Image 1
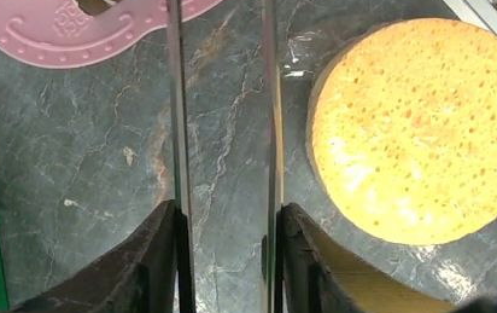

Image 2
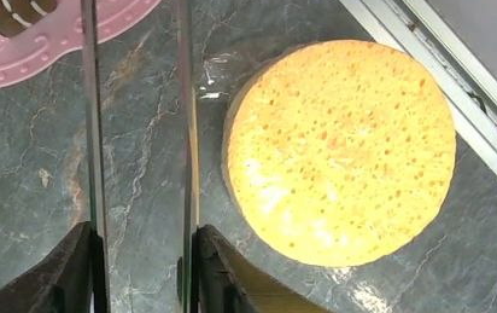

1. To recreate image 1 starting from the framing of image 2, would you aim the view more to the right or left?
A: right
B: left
B
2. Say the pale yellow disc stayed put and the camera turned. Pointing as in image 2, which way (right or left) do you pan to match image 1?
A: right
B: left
B
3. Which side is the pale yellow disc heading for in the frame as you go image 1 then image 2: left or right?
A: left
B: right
A
